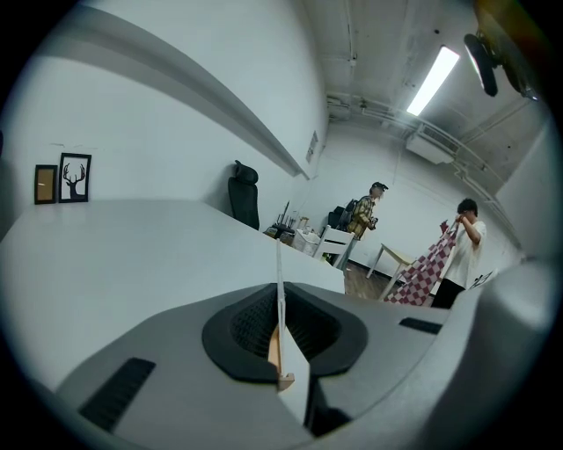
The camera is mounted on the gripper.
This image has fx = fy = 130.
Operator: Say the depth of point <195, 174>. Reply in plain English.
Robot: Looks like 737mm.
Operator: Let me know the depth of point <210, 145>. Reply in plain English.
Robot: 740mm or so.
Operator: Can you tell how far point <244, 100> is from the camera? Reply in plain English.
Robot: About 637mm.
